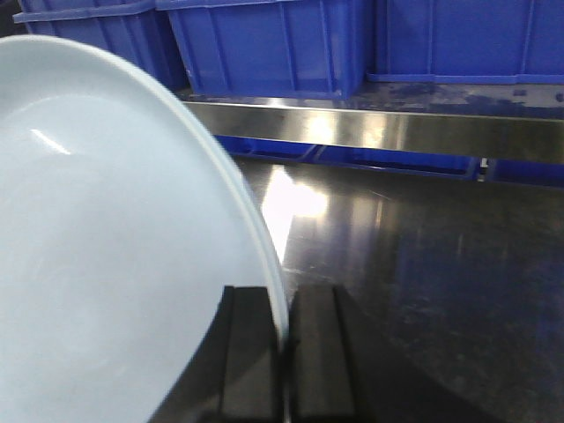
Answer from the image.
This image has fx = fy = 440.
the point at <174, 411> camera distance (inches):
2.7
the plate seen at <115, 248> ↔ the blue crates seen at <265, 45> distance (inches):
23.7
the blue crates seen at <265, 45> range from camera (inches):
27.5
distance camera to the plate seen at <115, 248> (inches):
6.3
depth to the tabletop seen at <423, 265> (inches):
18.8
